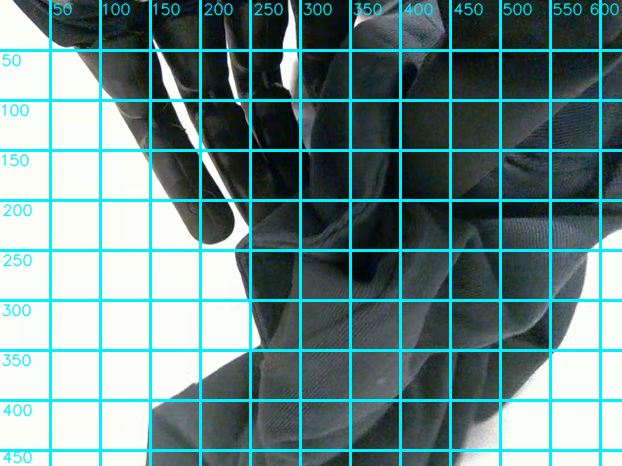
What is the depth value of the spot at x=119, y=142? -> Roughly 586 millimeters.
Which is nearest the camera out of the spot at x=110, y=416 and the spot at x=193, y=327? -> It's the spot at x=110, y=416.
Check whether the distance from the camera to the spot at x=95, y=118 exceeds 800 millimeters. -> No.
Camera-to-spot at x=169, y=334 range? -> Somewhere near 526 millimeters.
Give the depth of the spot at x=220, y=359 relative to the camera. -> It's 403 millimeters away.
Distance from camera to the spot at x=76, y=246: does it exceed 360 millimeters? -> Yes.
